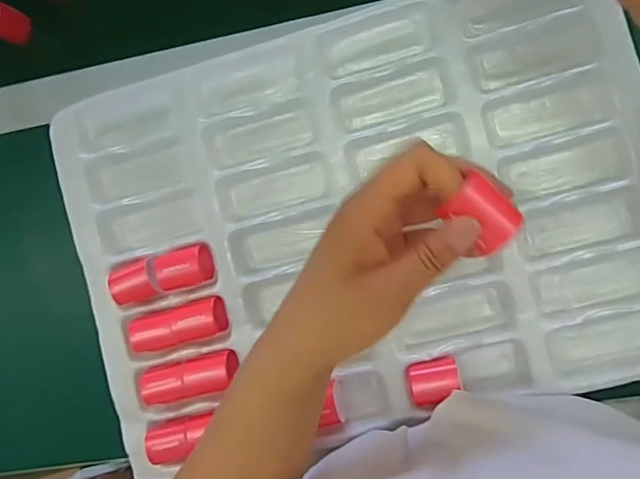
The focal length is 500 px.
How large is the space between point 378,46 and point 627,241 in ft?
0.781

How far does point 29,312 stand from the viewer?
61.7 cm

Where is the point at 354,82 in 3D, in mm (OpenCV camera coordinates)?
(27, -122, 378)

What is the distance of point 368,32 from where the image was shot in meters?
0.377

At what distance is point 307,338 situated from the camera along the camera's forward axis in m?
0.255

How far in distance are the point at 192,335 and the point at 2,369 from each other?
335mm

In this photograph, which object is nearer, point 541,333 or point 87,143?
point 541,333

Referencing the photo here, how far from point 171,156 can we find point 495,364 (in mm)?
311

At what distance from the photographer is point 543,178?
37.4 centimetres

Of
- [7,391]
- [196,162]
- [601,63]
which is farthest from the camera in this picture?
[7,391]

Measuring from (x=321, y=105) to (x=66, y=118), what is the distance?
21.2 centimetres

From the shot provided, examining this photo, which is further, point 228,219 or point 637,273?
point 228,219

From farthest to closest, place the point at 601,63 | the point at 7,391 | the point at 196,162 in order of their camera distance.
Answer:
the point at 7,391 > the point at 196,162 > the point at 601,63

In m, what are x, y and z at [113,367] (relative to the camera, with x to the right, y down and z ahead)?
(-0.166, 0.103, 0.430)

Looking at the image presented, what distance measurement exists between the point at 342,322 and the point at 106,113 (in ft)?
0.960

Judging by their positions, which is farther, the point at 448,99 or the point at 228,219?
the point at 228,219

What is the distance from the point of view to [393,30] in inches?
14.74

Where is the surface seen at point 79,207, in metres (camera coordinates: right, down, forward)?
(-0.200, -0.028, 0.435)

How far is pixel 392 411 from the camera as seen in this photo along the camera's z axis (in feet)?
1.272

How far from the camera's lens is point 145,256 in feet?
1.357

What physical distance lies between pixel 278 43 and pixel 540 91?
0.206m

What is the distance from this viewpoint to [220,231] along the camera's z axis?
41.2 cm

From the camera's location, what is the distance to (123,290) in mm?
418
